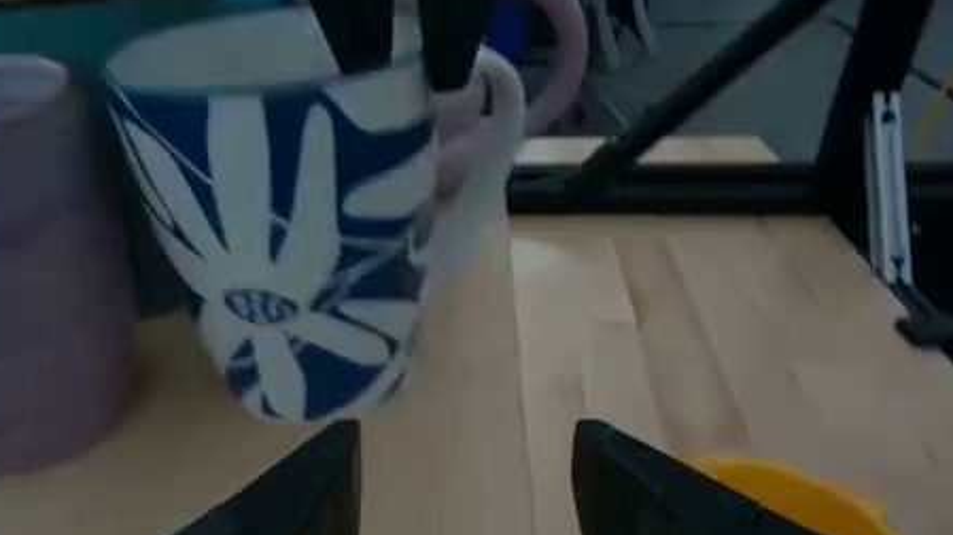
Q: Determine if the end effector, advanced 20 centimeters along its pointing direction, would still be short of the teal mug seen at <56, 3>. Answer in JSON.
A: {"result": false}
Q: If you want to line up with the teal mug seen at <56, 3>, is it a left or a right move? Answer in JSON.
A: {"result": "left"}
